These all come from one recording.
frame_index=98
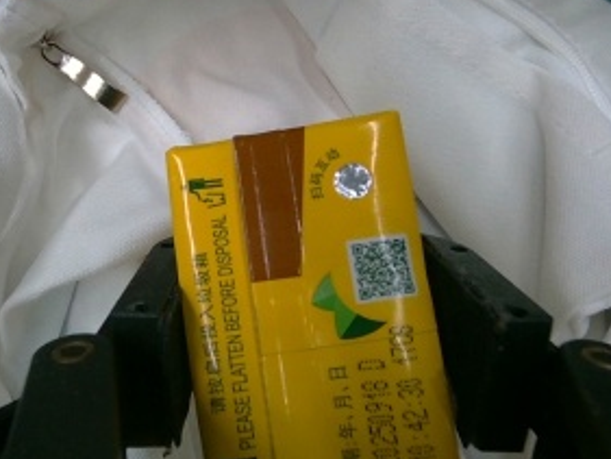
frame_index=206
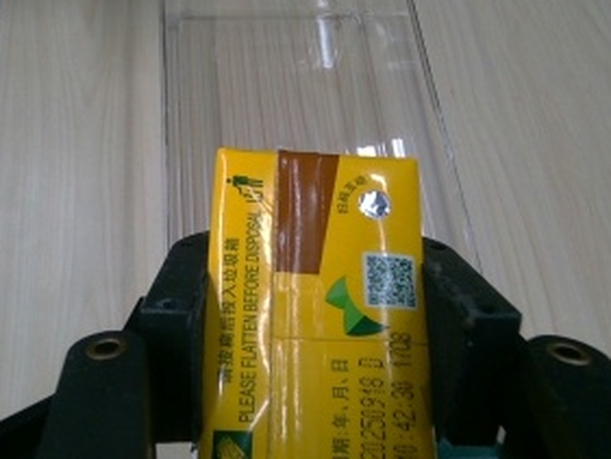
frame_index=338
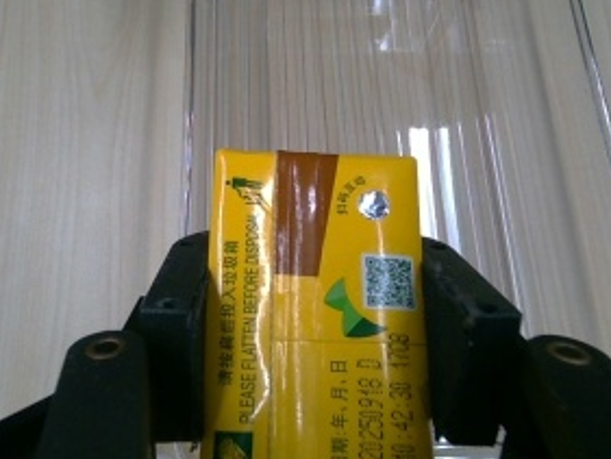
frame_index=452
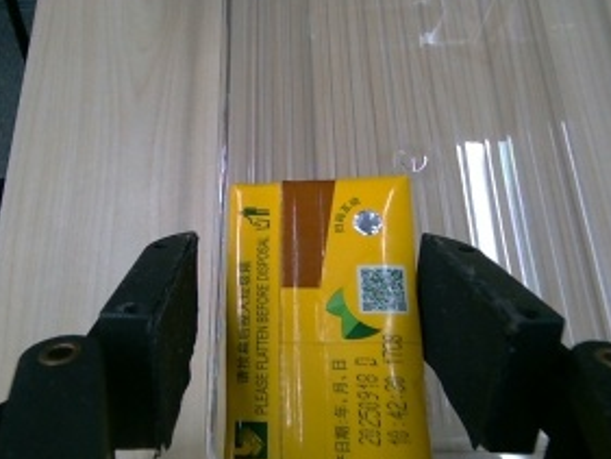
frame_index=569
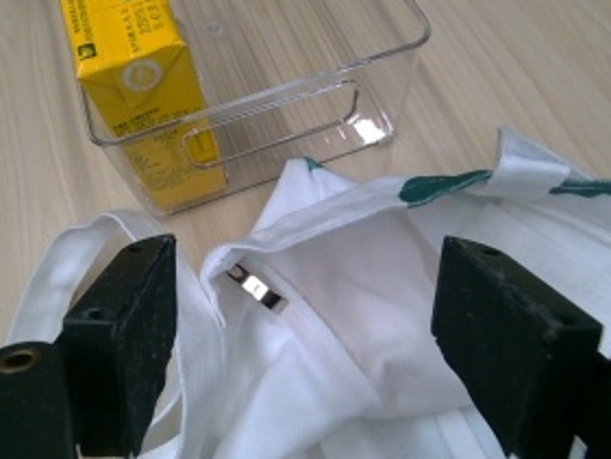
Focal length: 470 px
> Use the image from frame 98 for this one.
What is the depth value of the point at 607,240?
Roughly 5.6 inches.
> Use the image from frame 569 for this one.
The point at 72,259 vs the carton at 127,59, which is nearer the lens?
the carton at 127,59
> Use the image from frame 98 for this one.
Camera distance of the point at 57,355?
The depth is 2.4 inches.
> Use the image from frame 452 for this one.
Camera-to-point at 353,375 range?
Its depth is about 3.6 inches.
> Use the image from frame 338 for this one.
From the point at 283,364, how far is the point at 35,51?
Looks like 10.5 inches.
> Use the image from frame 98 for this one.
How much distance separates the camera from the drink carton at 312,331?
Around 3.5 inches.
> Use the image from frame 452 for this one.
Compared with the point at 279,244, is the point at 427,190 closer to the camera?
No
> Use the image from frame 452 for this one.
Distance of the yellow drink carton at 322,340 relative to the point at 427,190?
Just about 6.0 inches.
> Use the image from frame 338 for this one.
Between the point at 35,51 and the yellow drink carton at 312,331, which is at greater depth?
The point at 35,51, by depth.
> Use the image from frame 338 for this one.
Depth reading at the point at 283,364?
Depth: 2.7 inches.
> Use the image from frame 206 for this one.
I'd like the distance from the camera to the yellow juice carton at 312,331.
Depth: 2.8 inches.
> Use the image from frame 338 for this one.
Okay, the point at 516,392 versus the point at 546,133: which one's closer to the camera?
The point at 516,392 is closer.
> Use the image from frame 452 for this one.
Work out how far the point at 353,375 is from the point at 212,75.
~8.1 inches
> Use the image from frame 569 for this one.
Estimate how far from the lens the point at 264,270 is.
Roughly 8.7 inches.
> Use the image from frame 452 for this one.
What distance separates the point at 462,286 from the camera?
The point at 462,286 sits about 3.2 inches away.
